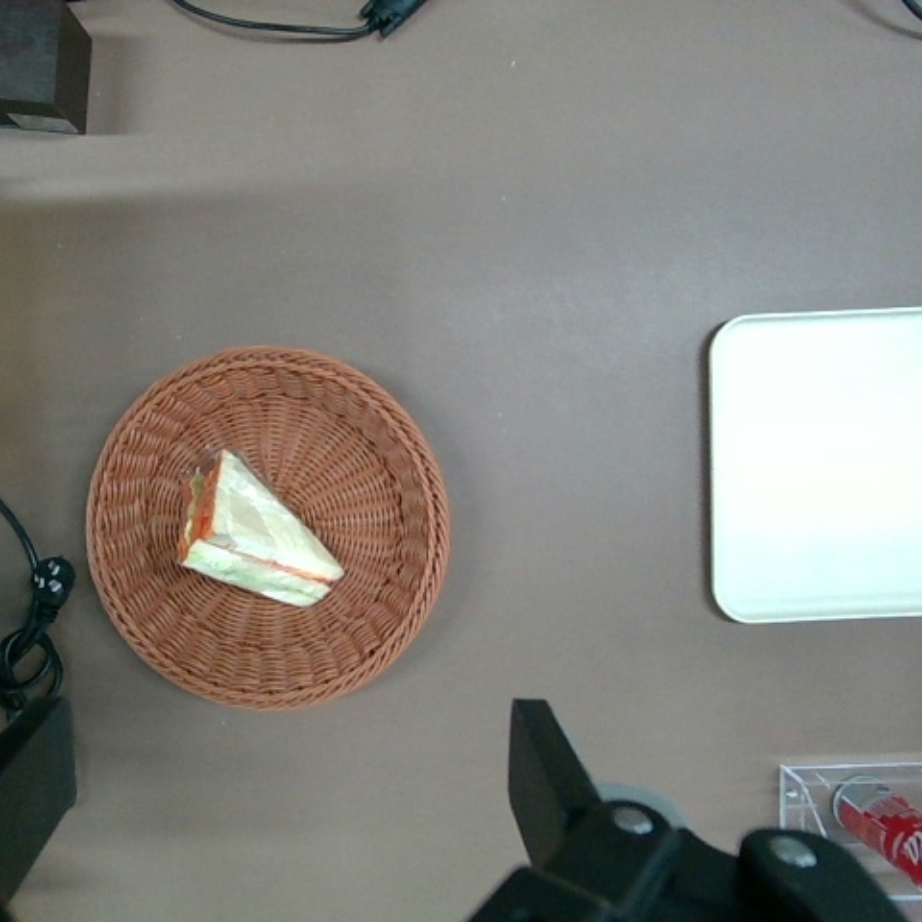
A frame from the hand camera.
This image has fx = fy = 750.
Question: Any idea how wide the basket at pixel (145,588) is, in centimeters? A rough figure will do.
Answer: Just about 29 cm.

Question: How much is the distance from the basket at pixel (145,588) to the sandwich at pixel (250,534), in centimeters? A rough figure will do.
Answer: My estimate is 14 cm.

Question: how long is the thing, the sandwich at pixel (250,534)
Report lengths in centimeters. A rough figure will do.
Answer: It's about 13 cm long.

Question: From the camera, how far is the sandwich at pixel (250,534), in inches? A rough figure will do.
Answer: 21 in.

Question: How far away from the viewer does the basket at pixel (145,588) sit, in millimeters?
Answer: Its depth is about 629 mm.

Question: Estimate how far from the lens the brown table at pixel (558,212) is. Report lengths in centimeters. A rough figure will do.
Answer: It's roughly 63 cm from the lens.

